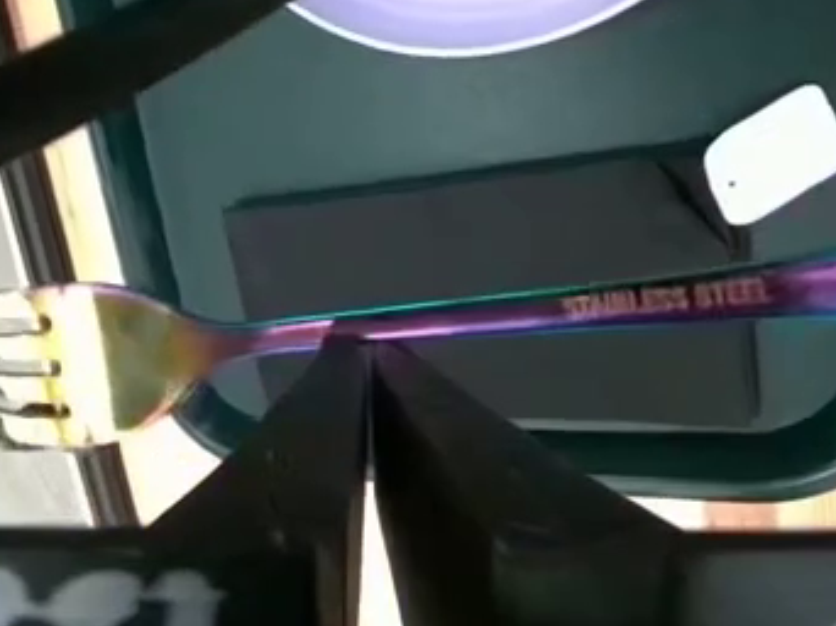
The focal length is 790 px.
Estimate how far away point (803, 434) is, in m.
0.317
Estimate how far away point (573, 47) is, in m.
0.324
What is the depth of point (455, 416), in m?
0.080
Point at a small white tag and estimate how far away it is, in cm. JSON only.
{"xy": [781, 150], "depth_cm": 29.2}
